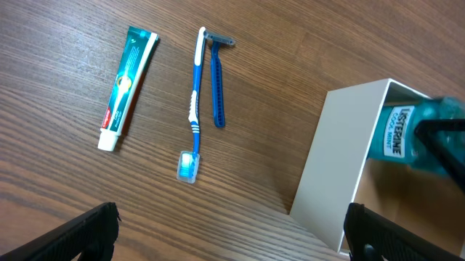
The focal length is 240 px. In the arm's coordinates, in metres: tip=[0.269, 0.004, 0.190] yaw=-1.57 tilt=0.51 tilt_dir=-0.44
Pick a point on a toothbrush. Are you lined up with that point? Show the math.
Toothbrush: pixel (189, 159)
Spot straight below the gripper: (194, 159)
Gap right in the image ≈ -0.005 m
Gap up in the image ≈ 0.001 m
Image right, in the arm's axes = (cos(yaw), sin(yaw)) = (cos(-1.57), sin(-1.57)) = (0.001, -1.000)
Image up, in the arm's axes = (-sin(yaw), cos(yaw)) = (1.000, 0.001)
Move = gap right × image right + gap up × image up = -0.005 × (0.001, -1.000) + 0.001 × (1.000, 0.001) = (0.001, 0.005) m
Goal = tip + move = (0.269, 0.004) + (0.001, 0.005) = (0.270, 0.009) m
Length of the move = √(0.001² + 0.005²) = 0.005 m
Lined up (within 0.02 m)? 0.005 < 0.02, so yes
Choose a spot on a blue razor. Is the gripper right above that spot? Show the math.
Blue razor: pixel (220, 40)
Spot straight below the gripper: (194, 159)
Gap right in the image ≈ 0.029 m
Gap up in the image ≈ 0.145 m
Image right, in the arm's axes = (cos(yaw), sin(yaw)) = (cos(-1.57), sin(-1.57)) = (0.001, -1.000)
Image up, in the arm's axes = (-sin(yaw), cos(yaw)) = (1.000, 0.001)
Move = gap right × image right + gap up × image up = 0.029 × (0.001, -1.000) + 0.145 × (1.000, 0.001) = (0.145, -0.029) m
Goal = tip + move = (0.269, 0.004) + (0.145, -0.029) = (0.414, -0.025) m
Length of the move = √(0.145² + (-0.029)²) = 0.148 m
Lined up (within 0.02 m)? 0.148 ≥ 0.02, so no
